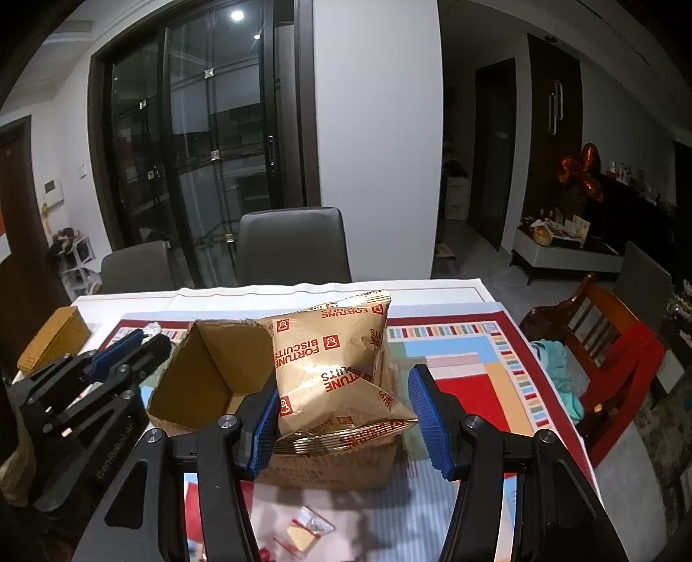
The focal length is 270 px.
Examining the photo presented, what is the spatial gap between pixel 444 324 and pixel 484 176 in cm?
297.6

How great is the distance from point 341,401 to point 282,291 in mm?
557

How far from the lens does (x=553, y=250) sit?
1691mm

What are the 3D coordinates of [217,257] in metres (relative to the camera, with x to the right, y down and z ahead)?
(-0.848, -0.256, 1.553)

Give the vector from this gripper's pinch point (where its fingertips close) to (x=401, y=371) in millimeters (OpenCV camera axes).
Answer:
(81, 81, 282)

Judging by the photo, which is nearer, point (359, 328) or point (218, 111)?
point (359, 328)

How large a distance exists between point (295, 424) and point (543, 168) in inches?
102.24

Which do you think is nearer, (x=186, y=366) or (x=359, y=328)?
(x=359, y=328)

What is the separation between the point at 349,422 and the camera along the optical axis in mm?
91

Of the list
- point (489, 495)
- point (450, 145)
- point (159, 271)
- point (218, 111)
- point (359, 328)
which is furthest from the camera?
point (450, 145)

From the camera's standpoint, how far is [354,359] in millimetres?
97

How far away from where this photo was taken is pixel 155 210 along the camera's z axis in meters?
1.35

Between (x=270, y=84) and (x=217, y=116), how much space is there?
339 mm

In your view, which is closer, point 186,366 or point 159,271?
point 186,366

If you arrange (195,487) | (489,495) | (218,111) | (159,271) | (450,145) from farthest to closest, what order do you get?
(450,145)
(218,111)
(159,271)
(195,487)
(489,495)

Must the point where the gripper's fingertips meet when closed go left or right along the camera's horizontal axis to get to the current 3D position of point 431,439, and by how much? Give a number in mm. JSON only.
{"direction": "right", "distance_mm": 27}

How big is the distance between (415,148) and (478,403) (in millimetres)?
1136

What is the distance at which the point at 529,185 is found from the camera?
178.5 cm

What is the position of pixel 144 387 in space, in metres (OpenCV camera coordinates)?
(-0.382, 0.168, 0.366)

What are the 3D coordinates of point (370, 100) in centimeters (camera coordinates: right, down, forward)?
(8.9, -88.2, 95.4)

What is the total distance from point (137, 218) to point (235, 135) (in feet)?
3.23

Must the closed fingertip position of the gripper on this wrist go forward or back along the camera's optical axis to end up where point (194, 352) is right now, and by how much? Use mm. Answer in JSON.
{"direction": "forward", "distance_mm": 153}

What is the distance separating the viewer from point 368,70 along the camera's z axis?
34.08 inches

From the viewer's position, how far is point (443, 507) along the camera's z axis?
0.22 m

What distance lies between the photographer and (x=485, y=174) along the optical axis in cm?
263.1

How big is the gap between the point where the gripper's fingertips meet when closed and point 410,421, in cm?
4.0

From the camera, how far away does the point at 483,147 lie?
8.257 ft
